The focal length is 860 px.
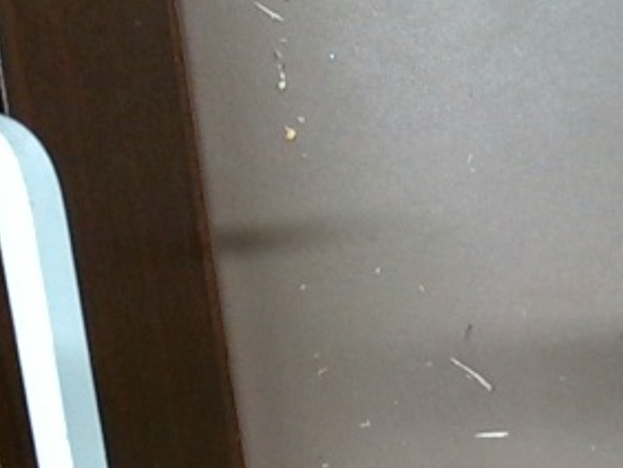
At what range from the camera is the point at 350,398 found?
0.996 feet

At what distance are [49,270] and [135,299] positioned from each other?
0.314 ft

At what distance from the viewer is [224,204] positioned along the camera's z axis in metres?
0.310

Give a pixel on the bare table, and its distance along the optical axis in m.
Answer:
(617,175), 0.272 m

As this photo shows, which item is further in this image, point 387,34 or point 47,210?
point 387,34

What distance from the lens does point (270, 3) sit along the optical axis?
298 millimetres

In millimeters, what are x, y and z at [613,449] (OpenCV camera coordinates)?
(100, 72, 280)

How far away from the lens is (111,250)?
0.243 meters

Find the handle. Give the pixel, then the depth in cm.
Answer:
(56,374), 15.5 cm

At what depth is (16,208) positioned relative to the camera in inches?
6.09

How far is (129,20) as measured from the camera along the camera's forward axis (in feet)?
0.892

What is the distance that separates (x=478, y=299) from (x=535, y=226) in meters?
0.031

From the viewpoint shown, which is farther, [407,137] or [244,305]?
[244,305]

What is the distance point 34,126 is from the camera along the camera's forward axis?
215mm

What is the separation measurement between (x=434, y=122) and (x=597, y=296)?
3.08 inches

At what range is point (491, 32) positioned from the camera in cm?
27.9

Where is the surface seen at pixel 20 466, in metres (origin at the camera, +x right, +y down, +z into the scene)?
(-0.064, 0.051, 0.185)

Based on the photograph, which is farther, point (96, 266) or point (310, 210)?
point (310, 210)

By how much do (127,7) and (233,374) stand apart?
0.133m
